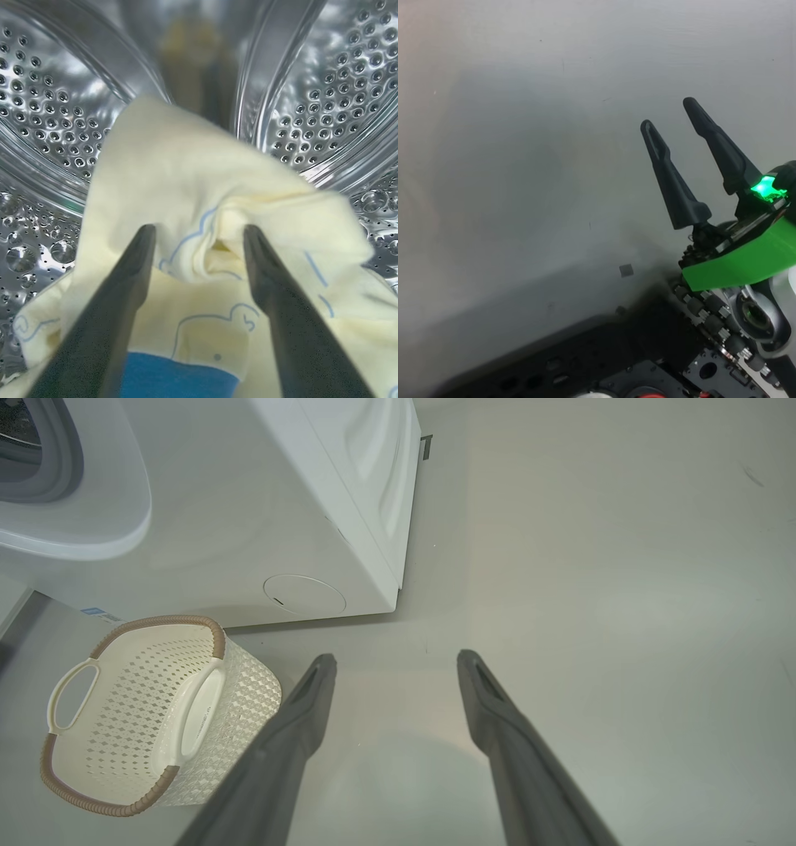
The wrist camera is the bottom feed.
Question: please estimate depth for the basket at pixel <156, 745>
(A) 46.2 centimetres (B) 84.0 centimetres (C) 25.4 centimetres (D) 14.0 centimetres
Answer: (A)

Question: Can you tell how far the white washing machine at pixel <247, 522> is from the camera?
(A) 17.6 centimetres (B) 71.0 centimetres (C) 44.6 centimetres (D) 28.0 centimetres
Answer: (D)

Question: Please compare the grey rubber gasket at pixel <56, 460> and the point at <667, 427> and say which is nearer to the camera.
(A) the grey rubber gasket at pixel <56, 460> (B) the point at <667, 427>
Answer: (A)

